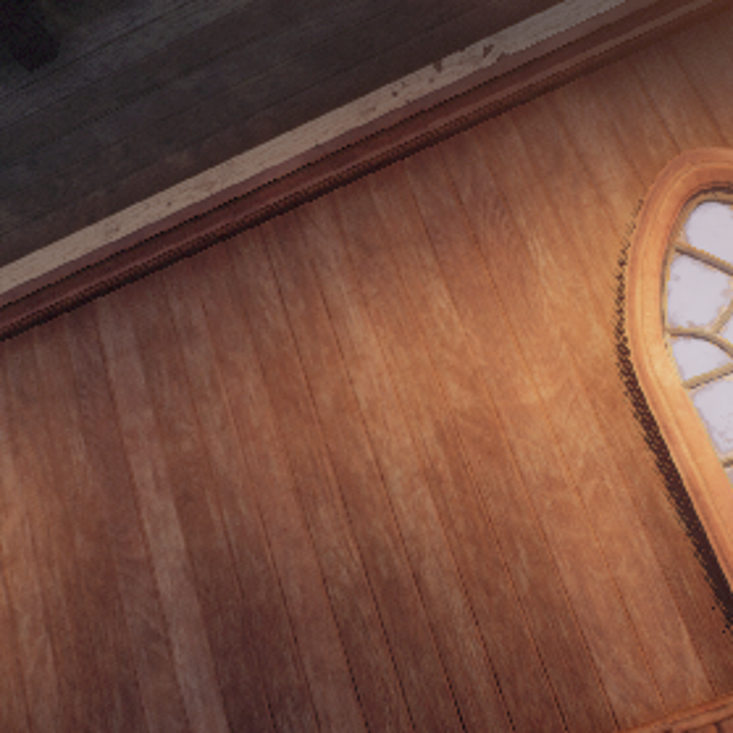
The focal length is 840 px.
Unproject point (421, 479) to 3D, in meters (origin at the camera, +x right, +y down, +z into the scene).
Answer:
(0.25, 0.53, 3.77)

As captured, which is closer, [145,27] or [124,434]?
[124,434]

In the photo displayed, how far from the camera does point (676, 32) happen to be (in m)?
4.20

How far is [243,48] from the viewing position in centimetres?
502

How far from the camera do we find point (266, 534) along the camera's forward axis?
389cm

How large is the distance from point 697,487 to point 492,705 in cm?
123

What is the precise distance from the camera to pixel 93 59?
5336mm

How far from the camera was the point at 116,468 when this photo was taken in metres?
4.25

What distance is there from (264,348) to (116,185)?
146 centimetres

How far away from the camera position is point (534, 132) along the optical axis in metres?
4.24

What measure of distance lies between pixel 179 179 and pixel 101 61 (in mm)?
1072

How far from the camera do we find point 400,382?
3973 mm

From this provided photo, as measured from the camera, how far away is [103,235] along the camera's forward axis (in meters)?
4.67

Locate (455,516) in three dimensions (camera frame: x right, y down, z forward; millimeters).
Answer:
(400, 680, 3667)

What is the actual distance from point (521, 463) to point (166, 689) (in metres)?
1.93

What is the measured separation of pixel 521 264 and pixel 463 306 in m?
0.33

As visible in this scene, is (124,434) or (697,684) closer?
(697,684)

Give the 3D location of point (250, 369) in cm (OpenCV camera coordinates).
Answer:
(-57, 4, 423)

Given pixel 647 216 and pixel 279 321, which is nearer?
pixel 647 216

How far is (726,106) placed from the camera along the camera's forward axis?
157 inches

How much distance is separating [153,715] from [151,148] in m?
3.08

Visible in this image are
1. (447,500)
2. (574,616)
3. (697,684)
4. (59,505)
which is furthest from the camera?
(59,505)

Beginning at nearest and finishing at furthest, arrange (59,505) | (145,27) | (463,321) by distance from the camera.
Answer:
1. (463,321)
2. (59,505)
3. (145,27)
